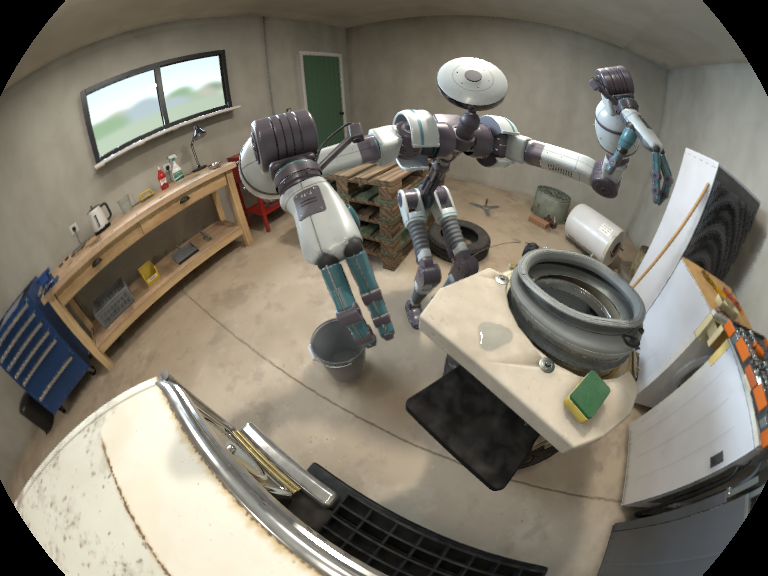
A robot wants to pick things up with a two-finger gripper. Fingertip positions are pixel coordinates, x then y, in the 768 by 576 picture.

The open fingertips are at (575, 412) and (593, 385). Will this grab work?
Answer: No

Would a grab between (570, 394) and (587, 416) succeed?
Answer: No

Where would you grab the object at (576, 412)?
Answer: [[572, 383], [597, 413]]

